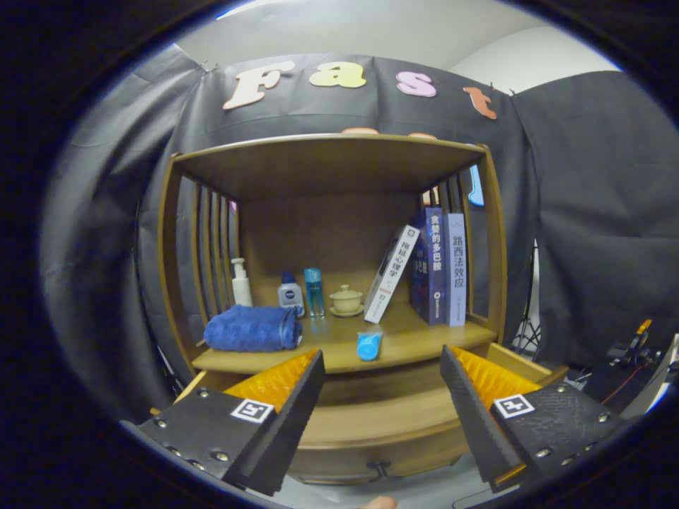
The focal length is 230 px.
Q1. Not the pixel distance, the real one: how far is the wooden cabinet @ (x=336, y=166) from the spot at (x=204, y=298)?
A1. 40.9 cm

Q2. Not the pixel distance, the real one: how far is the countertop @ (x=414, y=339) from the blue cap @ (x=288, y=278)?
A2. 35.4 cm

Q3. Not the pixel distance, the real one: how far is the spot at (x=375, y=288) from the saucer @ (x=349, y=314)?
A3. 10.1 cm

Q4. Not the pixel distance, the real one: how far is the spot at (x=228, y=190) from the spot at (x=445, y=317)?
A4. 61.4 cm

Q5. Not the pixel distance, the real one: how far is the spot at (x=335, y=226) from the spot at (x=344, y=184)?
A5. 14.9 cm

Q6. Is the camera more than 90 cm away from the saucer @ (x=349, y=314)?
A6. No

